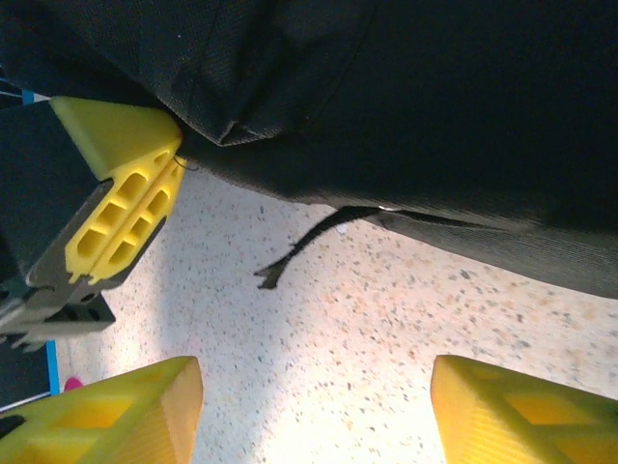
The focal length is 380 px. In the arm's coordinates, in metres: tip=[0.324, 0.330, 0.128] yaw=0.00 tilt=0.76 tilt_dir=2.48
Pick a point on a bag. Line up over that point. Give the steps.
Bag: pixel (434, 106)
Spot straight below the gripper: (455, 302)
Error right in the picture ≈ 0.017 m (measured in the arm's xy plane; from this camera angle, the point appears left of the landing spot)
Error up in the picture ≈ 0.072 m
Picture right, in the arm's axes = (cos(yaw), sin(yaw)) = (cos(0.00), sin(0.00)) = (1.000, 0.000)
Picture up, in the arm's axes = (-sin(yaw), cos(yaw)) = (0.000, 1.000)
Move = error right × picture right + error up × picture up = 0.017 × (1.000, 0.000) + 0.072 × (0.000, 1.000) = (0.017, 0.072) m
Target = tip + move = (0.324, 0.330) + (0.017, 0.072) = (0.341, 0.402) m
Distance to move = √(0.017² + 0.072²) = 0.074 m
Lined up already (within 0.02 m)? 0.074 ≥ 0.02, so no
